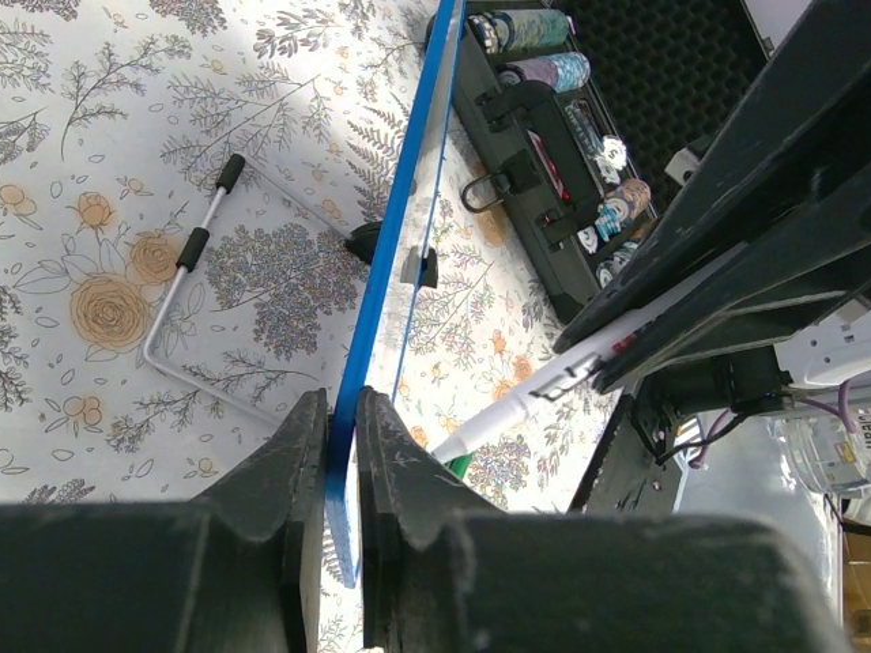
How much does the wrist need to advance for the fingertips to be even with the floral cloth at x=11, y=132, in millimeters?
Looks like 180 mm.

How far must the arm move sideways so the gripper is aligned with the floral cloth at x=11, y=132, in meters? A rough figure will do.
My estimate is 0.17 m left.

